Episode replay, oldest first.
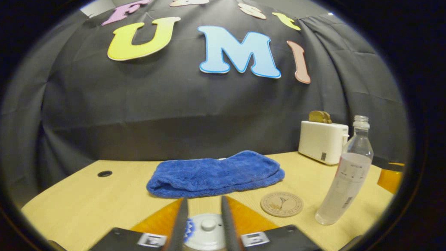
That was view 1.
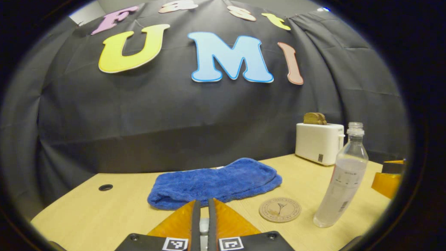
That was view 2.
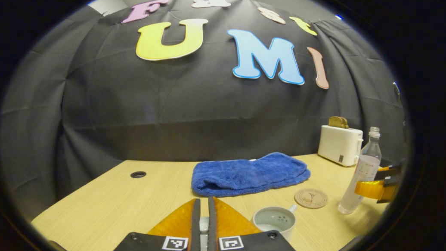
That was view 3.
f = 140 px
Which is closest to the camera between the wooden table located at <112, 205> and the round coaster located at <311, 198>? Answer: The wooden table.
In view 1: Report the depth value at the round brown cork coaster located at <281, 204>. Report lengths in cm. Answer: 21.3 cm.
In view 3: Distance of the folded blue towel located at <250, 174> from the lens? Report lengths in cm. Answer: 34.9 cm.
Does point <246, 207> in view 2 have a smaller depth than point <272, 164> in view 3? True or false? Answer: True.
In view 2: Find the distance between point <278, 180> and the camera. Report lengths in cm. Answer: 32.7 cm.
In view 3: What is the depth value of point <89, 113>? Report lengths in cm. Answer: 42.7 cm.
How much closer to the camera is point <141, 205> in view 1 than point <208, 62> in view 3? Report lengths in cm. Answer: 31.5 cm.
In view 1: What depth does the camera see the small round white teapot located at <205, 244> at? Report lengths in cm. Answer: 6.3 cm.
